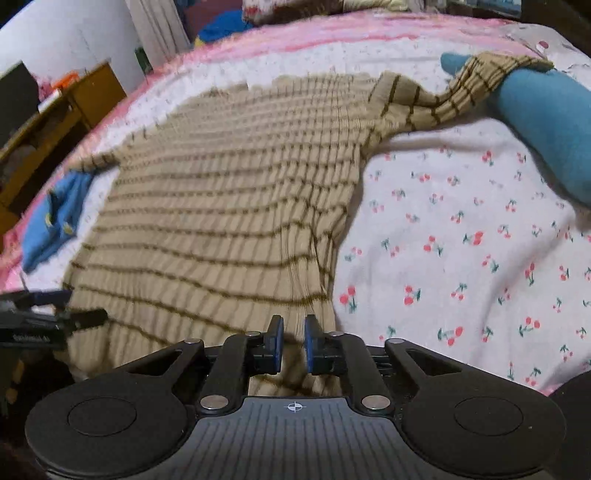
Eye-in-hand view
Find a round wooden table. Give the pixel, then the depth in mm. not in the image
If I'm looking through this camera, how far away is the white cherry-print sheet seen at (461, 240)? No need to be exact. approximately 180 mm
